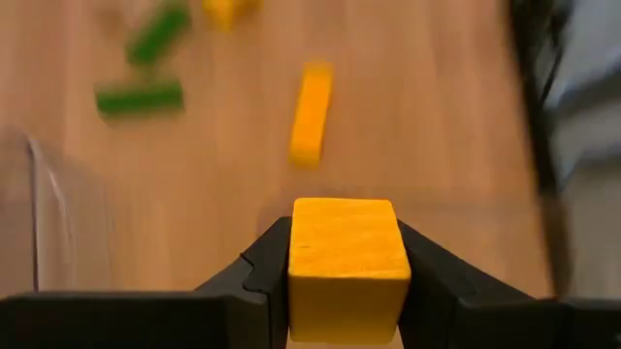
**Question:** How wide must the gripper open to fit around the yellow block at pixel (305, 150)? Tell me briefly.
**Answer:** Just about 3.1 centimetres.

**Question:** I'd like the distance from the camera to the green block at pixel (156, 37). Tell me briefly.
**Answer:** Somewhere near 33.9 centimetres.

